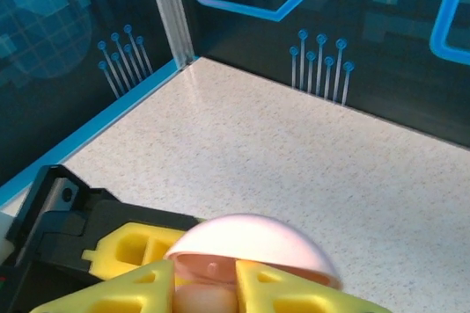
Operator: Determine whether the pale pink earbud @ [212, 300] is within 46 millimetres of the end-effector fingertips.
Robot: yes
